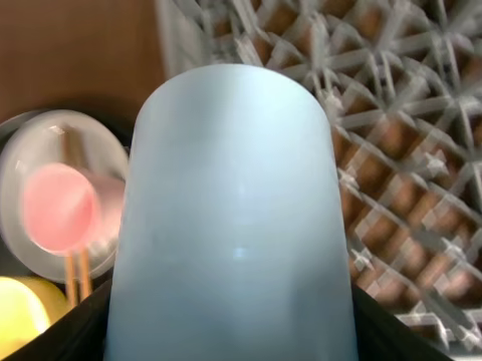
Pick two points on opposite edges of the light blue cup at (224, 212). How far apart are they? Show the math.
Real size ~ 5.7 cm
Opposite edges: (125, 212), (340, 212)
Size in pixels = 340 - 125 = 215 px
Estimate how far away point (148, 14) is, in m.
0.371
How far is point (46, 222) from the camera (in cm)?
29.0
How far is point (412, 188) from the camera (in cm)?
28.0
